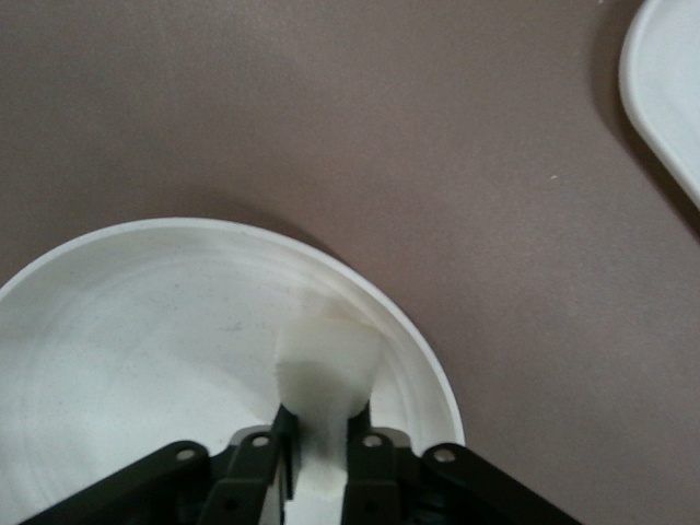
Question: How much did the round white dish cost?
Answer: I can't tell from the photo.

Question: What's the distance from my viewpoint to the spot at (300,323)? Answer in a sentence.
Answer: The spot at (300,323) appears at a camera distance of 5.6 inches.

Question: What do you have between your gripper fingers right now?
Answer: I'm holding a soft-looking, pale whitish object.

Question: What's the distance to the spot at (581,200) from the camera position? Answer in a sentence.
Answer: The z-distance from the camera to the spot at (581,200) is 6.2 inches.

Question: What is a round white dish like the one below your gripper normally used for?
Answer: Holding or serving food.

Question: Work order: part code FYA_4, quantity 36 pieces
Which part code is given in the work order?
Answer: The part code is FYA_4.

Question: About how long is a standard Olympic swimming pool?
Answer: An Olympic swimming pool is about 50 metres long.

Question: If I'm looking through this camera, how far away is the plate @ (120,350)? Answer in a sentence.
Answer: The estimated depth of the plate @ (120,350) from the camera is 6.7 inches.

